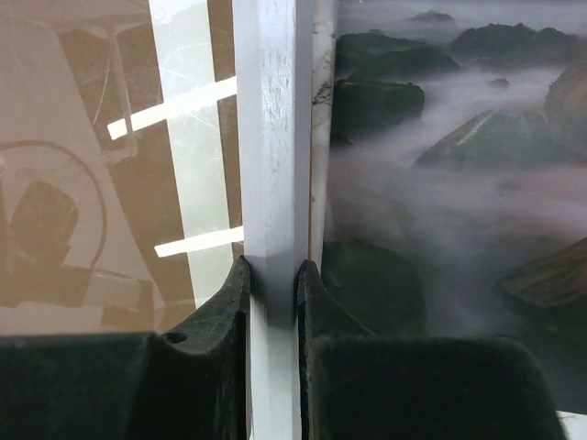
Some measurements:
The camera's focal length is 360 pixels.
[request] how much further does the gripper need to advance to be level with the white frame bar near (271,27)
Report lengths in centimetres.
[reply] 3.2 cm.
